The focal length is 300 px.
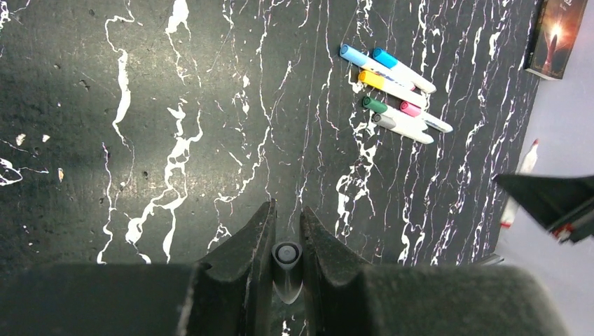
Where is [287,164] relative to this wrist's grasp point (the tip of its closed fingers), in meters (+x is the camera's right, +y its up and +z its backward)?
(-0.002, 0.025, -0.148)

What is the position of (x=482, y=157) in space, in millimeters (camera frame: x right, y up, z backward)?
(347, 25, -544)

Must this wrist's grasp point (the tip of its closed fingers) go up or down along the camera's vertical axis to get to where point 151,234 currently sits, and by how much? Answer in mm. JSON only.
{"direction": "down", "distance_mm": 32}

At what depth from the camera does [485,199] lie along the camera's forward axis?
1.959 ft

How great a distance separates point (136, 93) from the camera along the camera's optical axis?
8.19 inches

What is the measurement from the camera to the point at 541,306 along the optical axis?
0.03 metres

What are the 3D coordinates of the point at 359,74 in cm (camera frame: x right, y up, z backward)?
(7.2, 10.2, -31.9)

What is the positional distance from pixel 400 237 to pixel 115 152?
38.6 cm

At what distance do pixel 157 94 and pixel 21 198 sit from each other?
0.348ft

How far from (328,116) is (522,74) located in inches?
18.91

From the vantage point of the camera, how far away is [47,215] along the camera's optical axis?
196 millimetres

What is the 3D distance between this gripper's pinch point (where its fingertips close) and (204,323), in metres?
0.11

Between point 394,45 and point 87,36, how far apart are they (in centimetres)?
29.6

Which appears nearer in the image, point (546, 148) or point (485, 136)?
point (485, 136)

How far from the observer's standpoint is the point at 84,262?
0.21 metres

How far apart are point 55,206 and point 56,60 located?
9.3cm

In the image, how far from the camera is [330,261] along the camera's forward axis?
79 mm

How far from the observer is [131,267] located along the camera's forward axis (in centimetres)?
3.4

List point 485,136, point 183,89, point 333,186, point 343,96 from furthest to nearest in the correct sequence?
1. point 485,136
2. point 333,186
3. point 343,96
4. point 183,89

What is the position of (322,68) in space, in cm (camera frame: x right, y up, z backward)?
(3.0, 9.9, -29.4)

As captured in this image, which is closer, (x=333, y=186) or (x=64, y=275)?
(x=64, y=275)

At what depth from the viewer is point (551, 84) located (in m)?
0.64

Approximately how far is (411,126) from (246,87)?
0.763ft

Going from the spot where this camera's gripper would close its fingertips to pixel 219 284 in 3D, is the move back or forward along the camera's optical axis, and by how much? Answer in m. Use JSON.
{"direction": "back", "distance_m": 0.107}

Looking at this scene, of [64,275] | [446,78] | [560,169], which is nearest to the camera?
[64,275]

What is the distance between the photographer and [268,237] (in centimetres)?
10.2

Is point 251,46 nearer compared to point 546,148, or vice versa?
point 251,46
